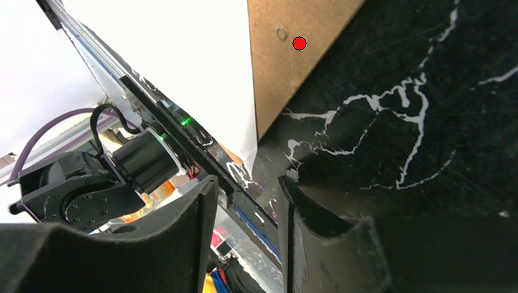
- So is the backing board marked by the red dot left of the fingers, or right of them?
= right
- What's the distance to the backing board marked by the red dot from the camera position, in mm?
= 75
